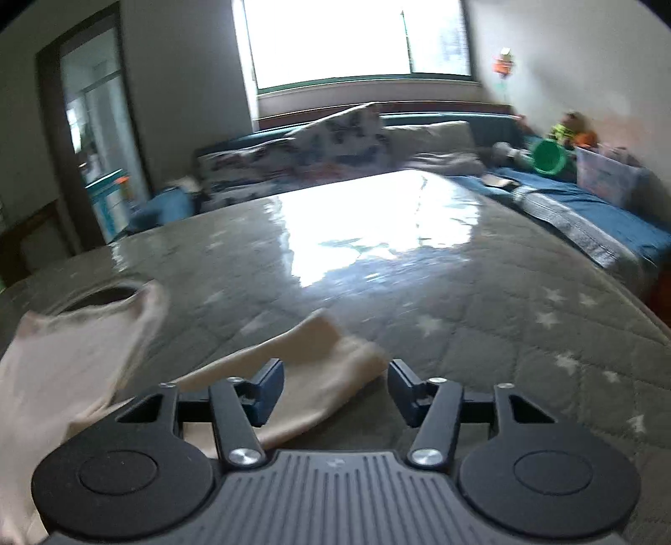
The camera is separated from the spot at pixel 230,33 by 1.40 meters.
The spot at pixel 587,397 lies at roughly 0.15 meters from the camera.
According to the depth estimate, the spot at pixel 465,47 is 2.15 meters from the camera.
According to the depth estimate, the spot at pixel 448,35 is 2.08 meters from the camera.
